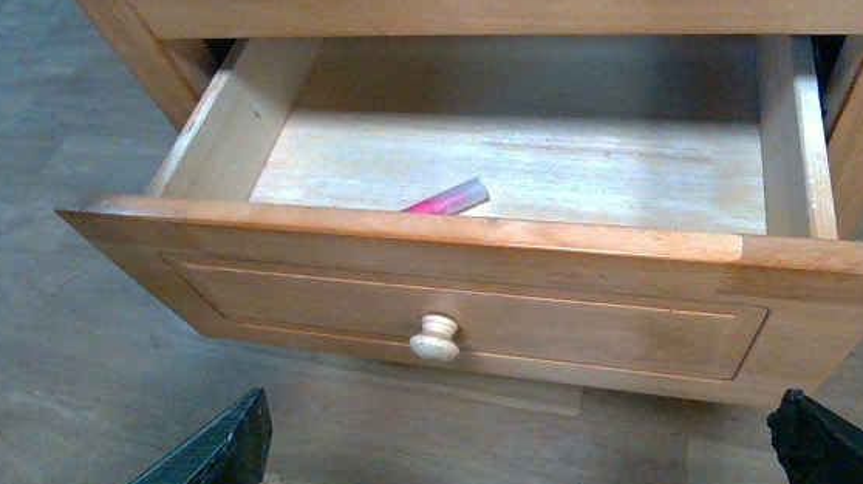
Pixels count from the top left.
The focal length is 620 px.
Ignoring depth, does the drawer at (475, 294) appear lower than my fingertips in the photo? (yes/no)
no
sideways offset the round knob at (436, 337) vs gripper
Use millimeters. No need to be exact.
left: 20 millimetres
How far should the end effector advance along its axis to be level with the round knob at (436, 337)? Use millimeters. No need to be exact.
about 164 millimetres
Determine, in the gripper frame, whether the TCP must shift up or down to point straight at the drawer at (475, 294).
down
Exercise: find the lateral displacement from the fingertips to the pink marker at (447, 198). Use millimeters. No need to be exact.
left: 16 millimetres
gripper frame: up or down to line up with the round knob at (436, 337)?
down
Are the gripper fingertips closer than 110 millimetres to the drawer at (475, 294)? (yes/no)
no
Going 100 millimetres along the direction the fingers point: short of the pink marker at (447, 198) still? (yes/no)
yes
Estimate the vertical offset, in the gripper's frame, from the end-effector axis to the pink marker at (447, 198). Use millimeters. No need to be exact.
down: 85 millimetres
